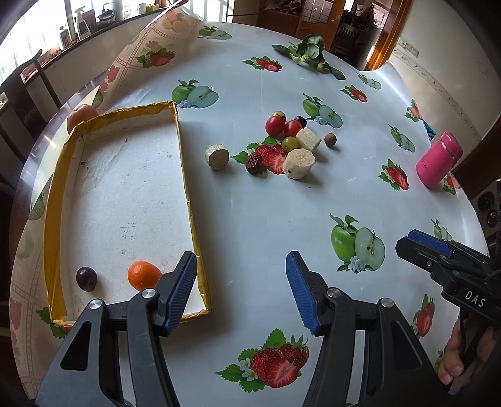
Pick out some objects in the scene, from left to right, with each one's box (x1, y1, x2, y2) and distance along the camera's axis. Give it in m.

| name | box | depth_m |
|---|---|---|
| dark purple grape | [76, 267, 97, 292] | 0.148 |
| orange fruit | [127, 260, 162, 291] | 0.148 |
| red cherry tomato | [265, 116, 285, 137] | 0.274 |
| green leafy vegetable | [272, 34, 346, 80] | 0.380 |
| green grape | [281, 137, 300, 153] | 0.266 |
| red cherry tomato | [284, 120, 303, 137] | 0.275 |
| brown round nut | [324, 133, 337, 148] | 0.285 |

